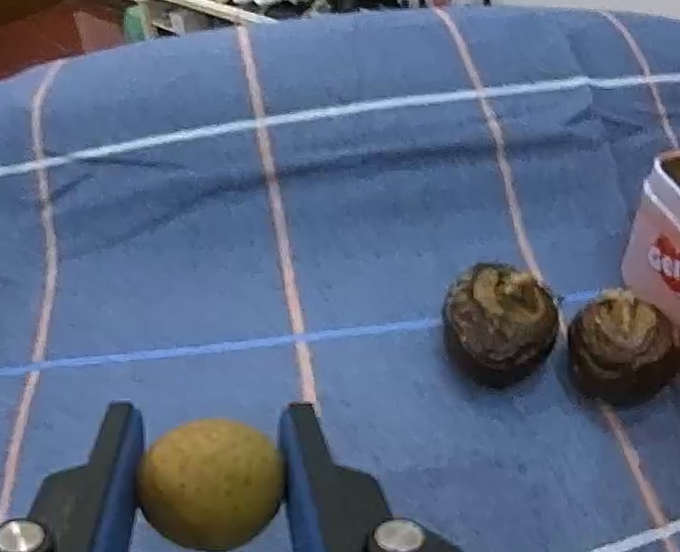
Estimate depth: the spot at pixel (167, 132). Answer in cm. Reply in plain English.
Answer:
Relative to the camera, the spot at pixel (167, 132) sits at a depth of 22.6 centimeters.
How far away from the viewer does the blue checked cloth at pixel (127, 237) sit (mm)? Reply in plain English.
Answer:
The range from the camera to the blue checked cloth at pixel (127, 237) is 223 millimeters.
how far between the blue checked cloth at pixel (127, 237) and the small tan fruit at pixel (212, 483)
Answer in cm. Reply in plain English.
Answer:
distance from the blue checked cloth at pixel (127, 237) to the small tan fruit at pixel (212, 483) is roughly 15.0 centimeters
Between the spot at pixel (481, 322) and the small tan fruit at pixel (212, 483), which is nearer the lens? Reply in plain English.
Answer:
Weighing the small tan fruit at pixel (212, 483) against the spot at pixel (481, 322) for camera distance, the nearer is the small tan fruit at pixel (212, 483).
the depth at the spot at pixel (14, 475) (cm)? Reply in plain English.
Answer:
Along the camera's viewing axis, the spot at pixel (14, 475) is 15.5 centimeters out.
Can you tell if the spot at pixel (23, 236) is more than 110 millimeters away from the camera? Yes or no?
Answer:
yes
